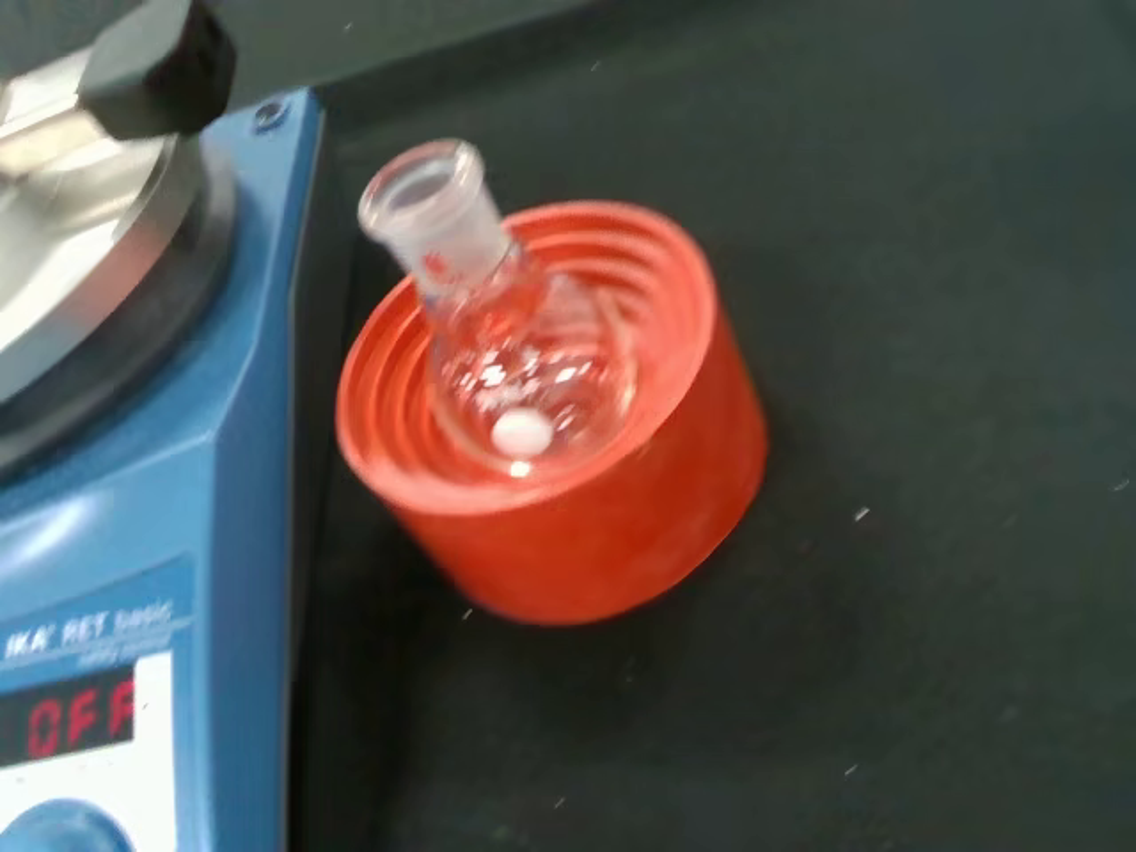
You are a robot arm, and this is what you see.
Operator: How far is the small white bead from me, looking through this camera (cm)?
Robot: 23.7
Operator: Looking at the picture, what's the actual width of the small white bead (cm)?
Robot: 1.3
